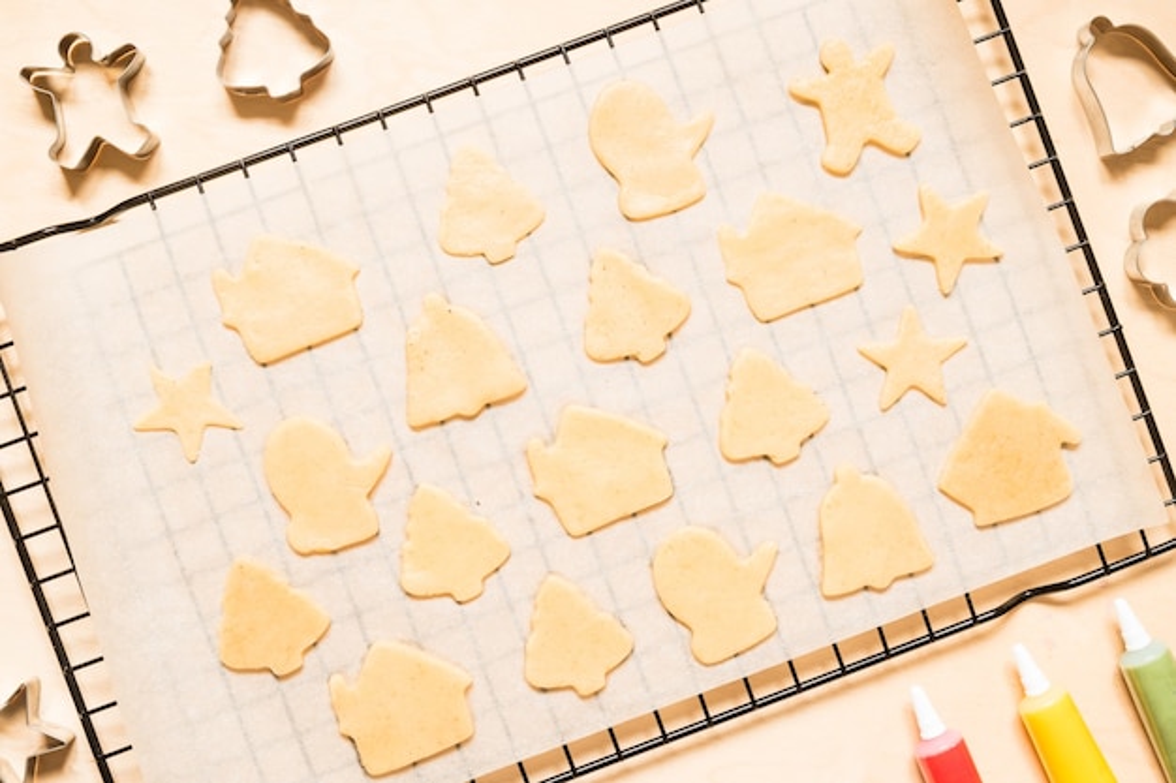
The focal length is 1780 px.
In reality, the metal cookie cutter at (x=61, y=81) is 0.039 metres wide.
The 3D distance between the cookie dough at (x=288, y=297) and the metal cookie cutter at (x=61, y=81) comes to 0.125 metres.
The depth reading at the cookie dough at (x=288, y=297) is 0.682 metres.
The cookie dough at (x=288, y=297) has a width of 0.053 metres.
